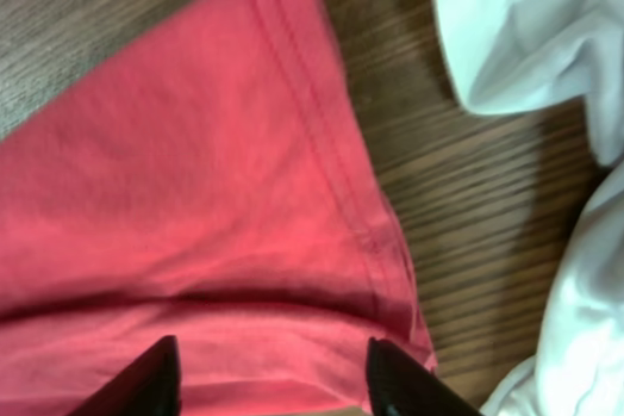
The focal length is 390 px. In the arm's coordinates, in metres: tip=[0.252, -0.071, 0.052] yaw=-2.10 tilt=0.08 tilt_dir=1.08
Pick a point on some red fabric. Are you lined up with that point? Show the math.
Red fabric: pixel (173, 210)
Going straight down, the gripper lands at: (295, 236)
Offset right in the image: about -0.047 m
Offset up in the image: about 0.009 m
Image right, in the arm's axes = (cos(yaw), sin(yaw)) = (cos(-2.10), sin(-2.10)) = (-0.505, -0.863)
Image up, in the arm's axes = (-sin(yaw), cos(yaw)) = (0.863, -0.505)
Move = offset right * image right + offset up * image up = -0.047 * (-0.505, -0.863) + 0.009 * (0.863, -0.505) = (0.032, 0.036) m
Target = tip + move = (0.252, -0.071) + (0.032, 0.036) = (0.284, -0.035) m
Length of the move = sqrt(0.032^2 + 0.036^2) = 0.048 m
Lined up (within 0.02 m)? 0.048 >= 0.02, so no
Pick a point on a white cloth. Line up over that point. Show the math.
White cloth: pixel (538, 53)
Going straight down, the gripper lands at: (295, 236)
Offset right in the image: about 0.068 m
Offset up in the image: about 0.068 m
Image right, in the arm's axes = (cos(yaw), sin(yaw)) = (cos(-2.10), sin(-2.10)) = (-0.505, -0.863)
Image up, in the arm's axes = (-sin(yaw), cos(yaw)) = (0.863, -0.505)
Move = offset right * image right + offset up * image up = 0.068 * (-0.505, -0.863) + 0.068 * (0.863, -0.505) = (0.024, -0.093) m
Target = tip + move = (0.252, -0.071) + (0.024, -0.093) = (0.276, -0.164) m
Length of the move = sqrt(0.024^2 + (-0.093)^2) = 0.096 m
Already lined up (within 0.02 m)? 0.096 >= 0.02, so no
